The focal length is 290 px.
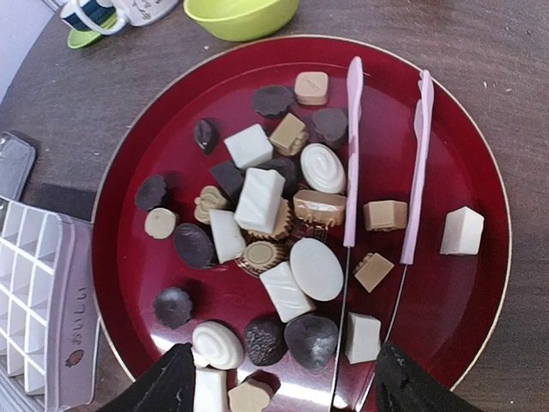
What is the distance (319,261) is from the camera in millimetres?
166

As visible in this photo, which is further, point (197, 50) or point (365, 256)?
point (197, 50)

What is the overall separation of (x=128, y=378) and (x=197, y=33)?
347 millimetres

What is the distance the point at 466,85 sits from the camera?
0.19 m

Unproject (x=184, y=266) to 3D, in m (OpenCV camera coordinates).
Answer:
(-0.069, 0.046, 0.202)

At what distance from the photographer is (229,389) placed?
6.68 inches

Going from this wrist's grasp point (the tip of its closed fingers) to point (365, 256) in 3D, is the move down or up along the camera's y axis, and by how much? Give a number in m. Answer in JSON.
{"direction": "up", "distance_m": 0.024}

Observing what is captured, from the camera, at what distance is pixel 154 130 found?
0.24 metres

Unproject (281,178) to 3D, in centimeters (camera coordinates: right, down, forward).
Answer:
(0.2, -1.5, 17.7)

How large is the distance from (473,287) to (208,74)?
0.26 metres

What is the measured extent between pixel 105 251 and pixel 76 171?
0.408ft

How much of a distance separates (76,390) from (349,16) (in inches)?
16.83

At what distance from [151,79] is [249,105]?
13.4 cm

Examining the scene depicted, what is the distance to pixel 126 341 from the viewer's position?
0.18 m

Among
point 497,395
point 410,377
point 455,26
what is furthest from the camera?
point 455,26

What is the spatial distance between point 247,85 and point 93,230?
17.7cm

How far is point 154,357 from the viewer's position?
18.9 cm

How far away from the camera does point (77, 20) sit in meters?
0.29

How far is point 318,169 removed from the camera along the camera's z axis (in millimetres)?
182

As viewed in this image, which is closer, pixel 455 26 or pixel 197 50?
pixel 455 26

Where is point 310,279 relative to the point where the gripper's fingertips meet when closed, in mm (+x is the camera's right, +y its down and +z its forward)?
(17, -11, 70)

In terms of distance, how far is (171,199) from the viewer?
0.22 m

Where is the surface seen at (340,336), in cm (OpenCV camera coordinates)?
(3.4, 7.3, 14.6)

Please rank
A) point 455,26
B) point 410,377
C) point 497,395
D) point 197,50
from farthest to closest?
1. point 197,50
2. point 455,26
3. point 497,395
4. point 410,377

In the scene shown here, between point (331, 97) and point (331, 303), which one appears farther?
point (331, 97)

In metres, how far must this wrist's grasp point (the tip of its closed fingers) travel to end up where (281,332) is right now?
0.07

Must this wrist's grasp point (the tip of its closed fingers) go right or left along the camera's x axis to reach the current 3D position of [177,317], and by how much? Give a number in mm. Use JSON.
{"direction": "left", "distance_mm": 68}
